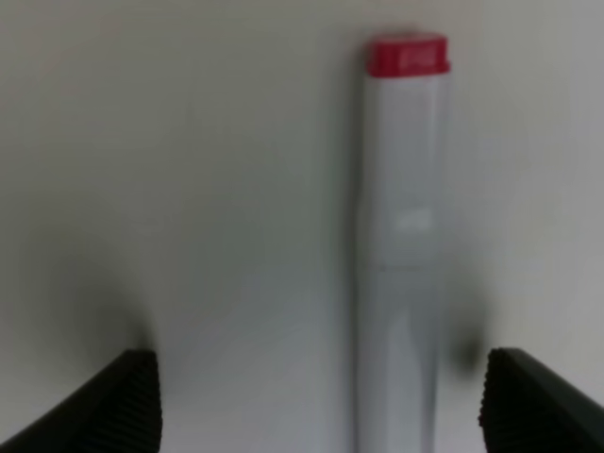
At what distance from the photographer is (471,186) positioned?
0.10 m

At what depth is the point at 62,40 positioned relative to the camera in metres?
0.09

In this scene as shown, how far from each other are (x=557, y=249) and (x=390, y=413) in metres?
0.05

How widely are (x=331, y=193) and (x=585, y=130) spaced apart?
4.5cm

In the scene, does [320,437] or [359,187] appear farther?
[320,437]

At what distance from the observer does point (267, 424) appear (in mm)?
125

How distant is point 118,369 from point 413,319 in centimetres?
5.5

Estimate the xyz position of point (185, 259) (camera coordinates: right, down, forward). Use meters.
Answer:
(-0.022, 0.007, 0.108)

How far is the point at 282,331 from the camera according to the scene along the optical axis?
11.5cm

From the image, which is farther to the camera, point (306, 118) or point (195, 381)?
point (195, 381)

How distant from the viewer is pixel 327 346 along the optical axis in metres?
0.12

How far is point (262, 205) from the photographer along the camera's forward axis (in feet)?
0.34

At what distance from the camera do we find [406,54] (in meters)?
0.09

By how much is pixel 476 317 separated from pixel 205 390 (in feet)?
0.19

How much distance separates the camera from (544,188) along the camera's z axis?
0.340 feet

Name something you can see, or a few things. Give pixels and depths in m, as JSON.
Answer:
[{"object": "white marker", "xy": [401, 255], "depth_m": 0.105}]

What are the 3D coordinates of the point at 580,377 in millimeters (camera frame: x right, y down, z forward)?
(59, 32, 122)
